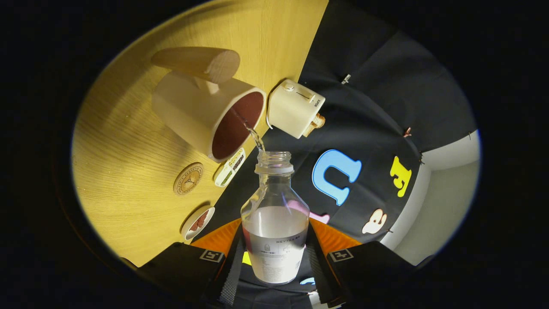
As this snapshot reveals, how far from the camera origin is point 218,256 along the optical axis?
0.063m

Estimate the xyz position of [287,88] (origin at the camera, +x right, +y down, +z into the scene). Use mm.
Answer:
(32, -273, 413)

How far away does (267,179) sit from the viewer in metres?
0.112

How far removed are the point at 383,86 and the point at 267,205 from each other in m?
1.241

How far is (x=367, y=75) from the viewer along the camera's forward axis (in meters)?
0.710

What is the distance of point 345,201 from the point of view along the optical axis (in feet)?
2.556

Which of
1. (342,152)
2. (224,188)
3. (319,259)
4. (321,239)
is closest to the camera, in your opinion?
(319,259)

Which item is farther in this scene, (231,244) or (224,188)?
(224,188)

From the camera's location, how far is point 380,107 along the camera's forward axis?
917 millimetres

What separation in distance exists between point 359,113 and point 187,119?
1132 mm

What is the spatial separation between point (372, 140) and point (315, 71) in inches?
29.61

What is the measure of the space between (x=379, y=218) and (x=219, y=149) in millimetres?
1203

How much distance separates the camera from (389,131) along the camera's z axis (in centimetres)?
91.4

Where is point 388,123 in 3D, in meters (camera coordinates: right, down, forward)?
(0.990, -0.371, 0.927)

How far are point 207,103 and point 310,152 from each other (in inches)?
29.92

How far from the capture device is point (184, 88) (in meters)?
0.081

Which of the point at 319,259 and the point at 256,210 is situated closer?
the point at 319,259

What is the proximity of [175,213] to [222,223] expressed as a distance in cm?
48.7

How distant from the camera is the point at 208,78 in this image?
0.166 ft

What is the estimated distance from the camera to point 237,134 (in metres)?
0.144

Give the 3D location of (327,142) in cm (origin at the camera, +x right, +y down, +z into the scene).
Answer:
(30.2, -12.3, 82.6)

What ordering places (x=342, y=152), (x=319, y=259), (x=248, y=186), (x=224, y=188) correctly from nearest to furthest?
(x=319, y=259) → (x=224, y=188) → (x=248, y=186) → (x=342, y=152)

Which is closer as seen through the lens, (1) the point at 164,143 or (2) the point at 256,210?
(2) the point at 256,210
